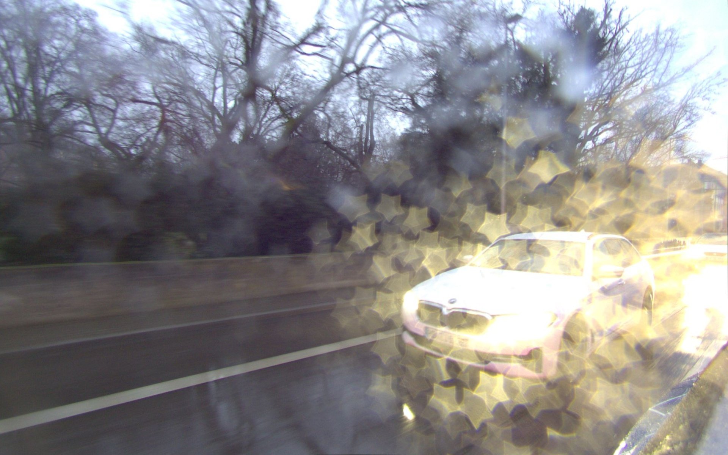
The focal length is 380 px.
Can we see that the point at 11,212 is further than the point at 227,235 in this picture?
No

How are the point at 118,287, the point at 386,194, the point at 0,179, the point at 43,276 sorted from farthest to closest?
1. the point at 386,194
2. the point at 0,179
3. the point at 118,287
4. the point at 43,276

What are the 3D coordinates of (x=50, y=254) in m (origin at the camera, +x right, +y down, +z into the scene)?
(-5.18, 0.50, 6.32)

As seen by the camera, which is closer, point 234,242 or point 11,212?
point 11,212

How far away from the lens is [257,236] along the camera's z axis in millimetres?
8799

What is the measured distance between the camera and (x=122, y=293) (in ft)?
18.6

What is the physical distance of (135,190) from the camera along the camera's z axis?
6991 mm

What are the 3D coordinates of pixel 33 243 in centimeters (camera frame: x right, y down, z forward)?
(-538, 32, 621)

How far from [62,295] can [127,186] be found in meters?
2.50

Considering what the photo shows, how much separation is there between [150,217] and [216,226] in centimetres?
220

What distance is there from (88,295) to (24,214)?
2.19 metres

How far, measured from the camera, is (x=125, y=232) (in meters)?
6.92

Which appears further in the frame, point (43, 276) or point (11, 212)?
point (11, 212)

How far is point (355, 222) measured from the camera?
10.1 metres

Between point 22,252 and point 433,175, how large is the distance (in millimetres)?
10274

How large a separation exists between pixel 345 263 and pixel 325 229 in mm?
1438

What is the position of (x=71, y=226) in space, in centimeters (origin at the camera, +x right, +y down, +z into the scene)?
(-509, 5, 666)

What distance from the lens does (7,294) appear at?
192 inches

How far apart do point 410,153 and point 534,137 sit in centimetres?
727

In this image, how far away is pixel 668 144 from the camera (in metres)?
29.3

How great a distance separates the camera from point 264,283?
284 inches

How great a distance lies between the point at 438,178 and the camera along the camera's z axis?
1260 centimetres

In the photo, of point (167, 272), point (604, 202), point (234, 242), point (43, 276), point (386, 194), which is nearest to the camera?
point (43, 276)
